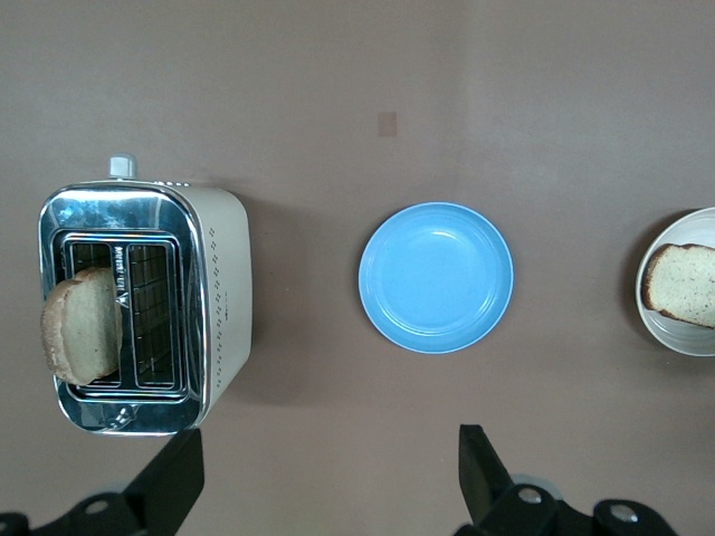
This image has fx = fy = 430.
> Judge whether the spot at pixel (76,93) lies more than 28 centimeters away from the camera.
yes
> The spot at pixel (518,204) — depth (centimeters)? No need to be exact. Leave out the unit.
56
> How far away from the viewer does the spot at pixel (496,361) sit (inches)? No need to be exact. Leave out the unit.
24
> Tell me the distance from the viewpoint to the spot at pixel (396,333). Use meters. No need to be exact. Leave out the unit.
0.58
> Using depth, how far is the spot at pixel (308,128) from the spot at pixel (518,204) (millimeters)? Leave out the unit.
288
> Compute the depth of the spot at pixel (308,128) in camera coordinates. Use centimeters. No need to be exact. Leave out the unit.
55
